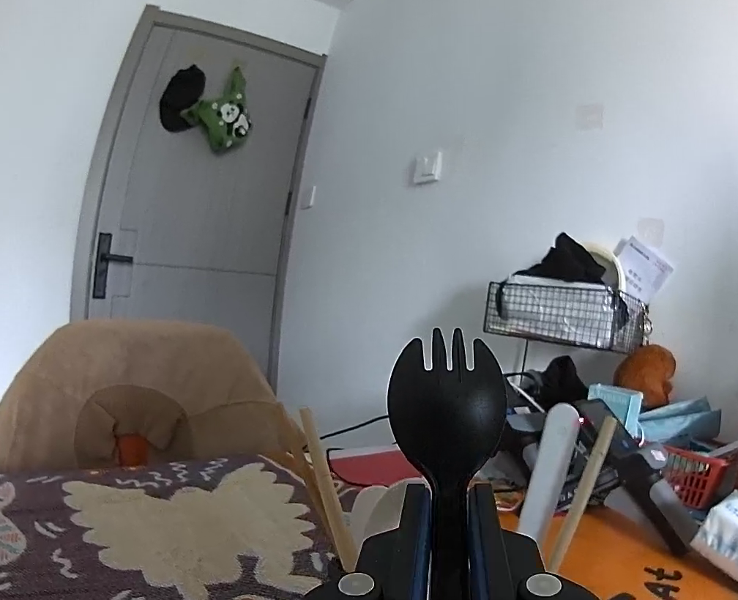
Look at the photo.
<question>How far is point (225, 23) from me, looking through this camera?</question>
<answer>About 1572 mm.</answer>
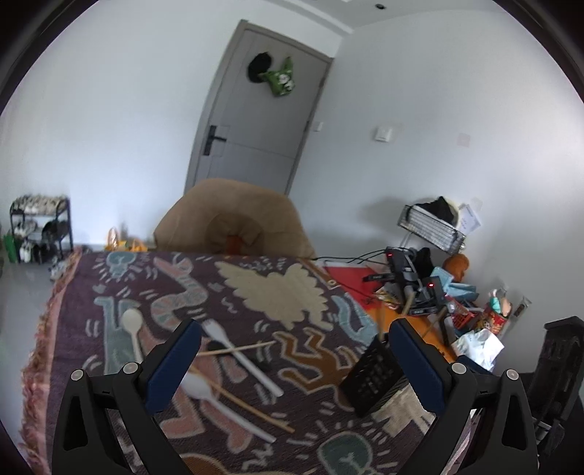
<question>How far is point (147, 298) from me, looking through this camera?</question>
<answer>About 351 mm.</answer>
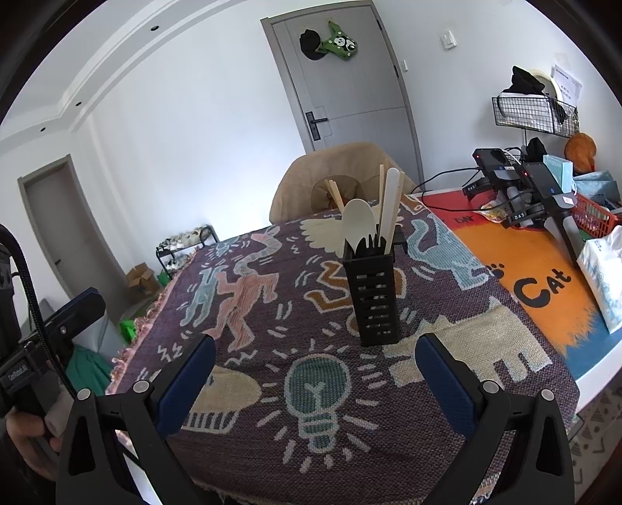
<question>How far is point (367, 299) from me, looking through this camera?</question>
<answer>About 232 mm.</answer>
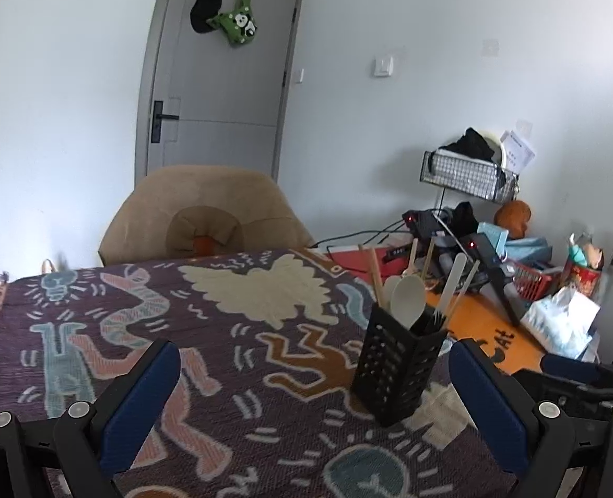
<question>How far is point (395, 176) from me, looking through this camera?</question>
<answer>About 1156 mm.</answer>
